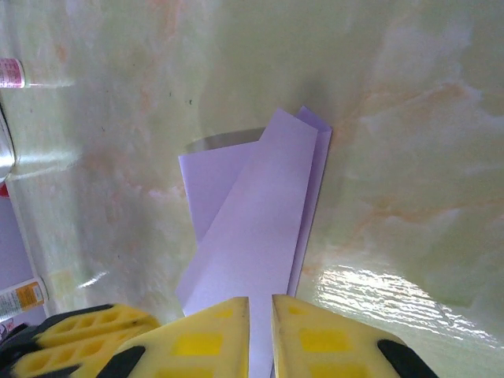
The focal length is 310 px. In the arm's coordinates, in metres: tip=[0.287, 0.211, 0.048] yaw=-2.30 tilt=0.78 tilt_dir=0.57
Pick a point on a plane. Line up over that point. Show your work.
Plane: at (252, 228)
Going straight down, the gripper lands at: (322, 266)
Gap right in the image ~ -0.036 m
Gap up in the image ~ 0.006 m
Image right, in the arm's axes = (cos(yaw), sin(yaw)) = (cos(-2.30), sin(-2.30)) = (-0.666, -0.746)
Image up, in the arm's axes = (-sin(yaw), cos(yaw)) = (0.746, -0.666)
Move = gap right * image right + gap up * image up = -0.036 * (-0.666, -0.746) + 0.006 * (0.746, -0.666) = (0.028, 0.023) m
Goal = tip + move = (0.287, 0.211) + (0.028, 0.023) = (0.315, 0.234) m
Distance to move = sqrt(0.028**2 + 0.023**2) = 0.036 m
Lined up before the move (within 0.02 m)? 0.036 >= 0.02, so no
